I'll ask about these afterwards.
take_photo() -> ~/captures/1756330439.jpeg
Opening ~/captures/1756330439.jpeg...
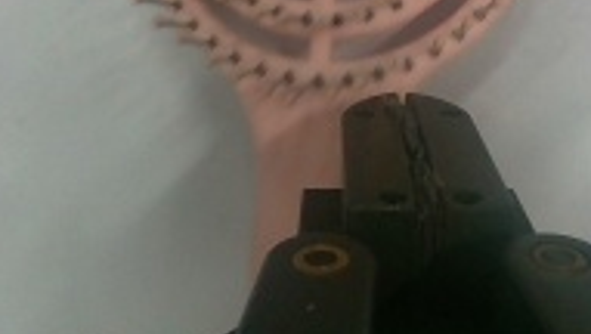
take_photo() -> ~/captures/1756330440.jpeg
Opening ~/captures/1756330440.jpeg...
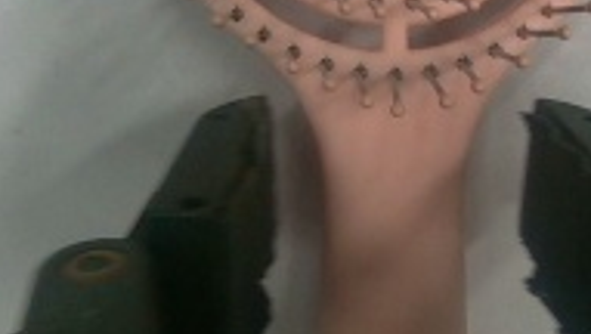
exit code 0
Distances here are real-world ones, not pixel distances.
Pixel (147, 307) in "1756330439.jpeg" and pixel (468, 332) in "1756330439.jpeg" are 8.6 cm apart.
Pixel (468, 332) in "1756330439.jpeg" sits 7.7 cm from the camera.
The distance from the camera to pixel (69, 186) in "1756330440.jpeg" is 12.3 cm.
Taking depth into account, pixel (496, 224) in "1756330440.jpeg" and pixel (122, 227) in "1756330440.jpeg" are 6.8 cm apart.
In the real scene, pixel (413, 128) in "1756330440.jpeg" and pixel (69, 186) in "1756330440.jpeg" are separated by 6.3 cm, point to point.
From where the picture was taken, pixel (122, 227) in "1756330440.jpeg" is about 12.5 cm away.
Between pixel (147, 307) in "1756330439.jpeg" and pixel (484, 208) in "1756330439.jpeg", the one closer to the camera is pixel (484, 208) in "1756330439.jpeg".
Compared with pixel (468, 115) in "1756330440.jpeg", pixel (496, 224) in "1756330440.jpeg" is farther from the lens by 2.5 cm.
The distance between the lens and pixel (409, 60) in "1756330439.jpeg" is 10.6 cm.
